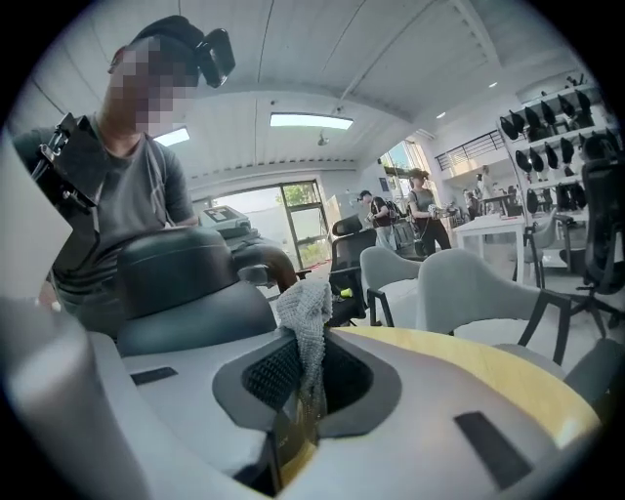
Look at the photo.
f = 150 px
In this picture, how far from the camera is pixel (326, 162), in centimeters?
328.2 centimeters
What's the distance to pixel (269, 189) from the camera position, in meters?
3.234 meters
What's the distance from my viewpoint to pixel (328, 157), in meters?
3.152 meters
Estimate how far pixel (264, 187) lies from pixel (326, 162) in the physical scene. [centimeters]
162.8 centimeters
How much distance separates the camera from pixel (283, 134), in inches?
82.1 inches
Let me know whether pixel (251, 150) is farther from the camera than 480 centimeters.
No
